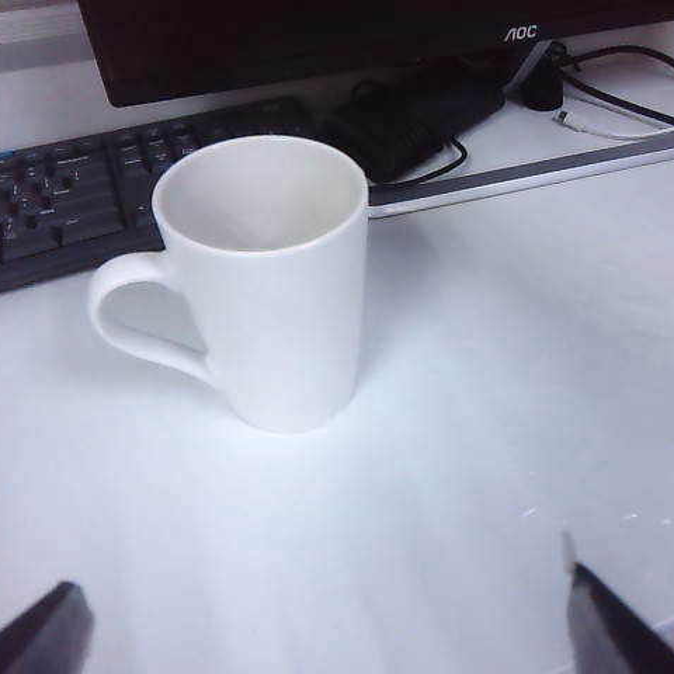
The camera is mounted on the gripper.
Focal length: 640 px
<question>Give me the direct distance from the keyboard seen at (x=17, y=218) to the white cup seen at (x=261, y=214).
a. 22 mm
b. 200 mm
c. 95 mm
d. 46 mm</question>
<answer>b. 200 mm</answer>
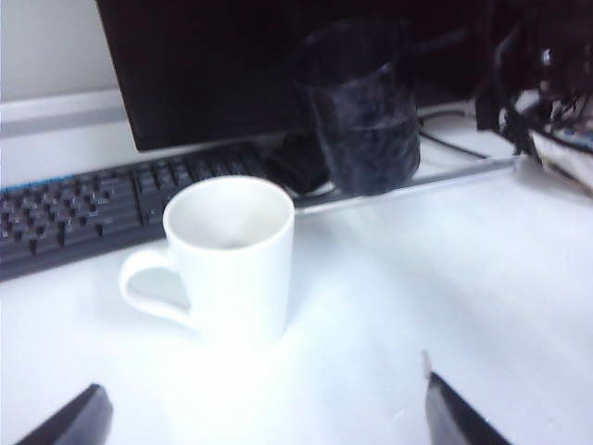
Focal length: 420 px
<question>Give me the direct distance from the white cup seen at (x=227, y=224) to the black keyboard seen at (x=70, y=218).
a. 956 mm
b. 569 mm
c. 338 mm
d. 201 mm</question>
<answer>d. 201 mm</answer>
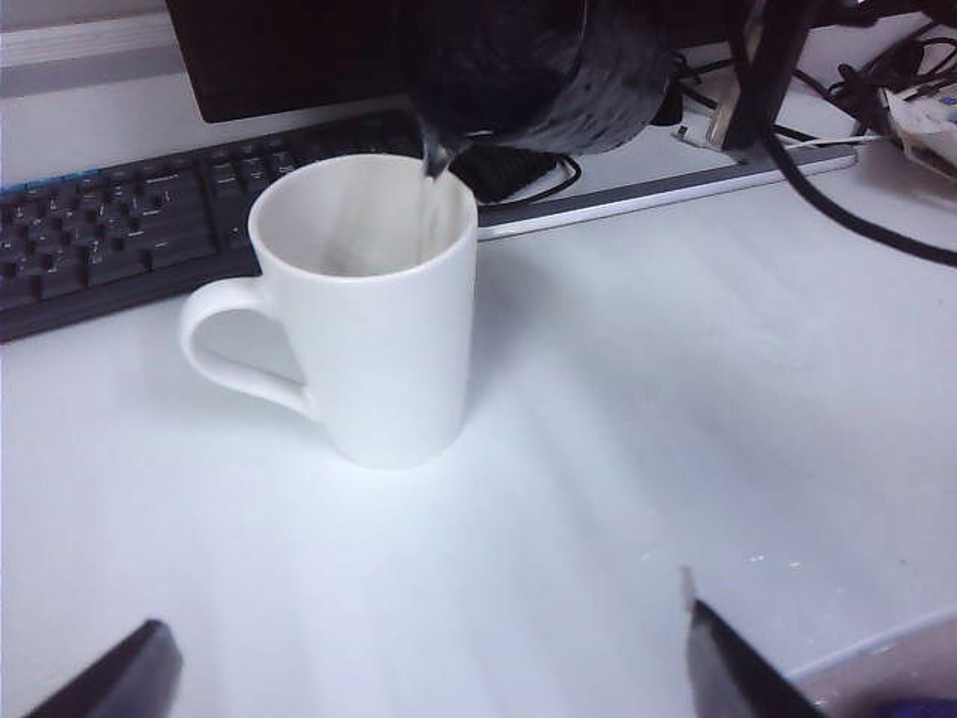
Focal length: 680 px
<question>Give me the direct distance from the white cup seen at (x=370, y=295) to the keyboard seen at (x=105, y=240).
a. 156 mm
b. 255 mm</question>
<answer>b. 255 mm</answer>
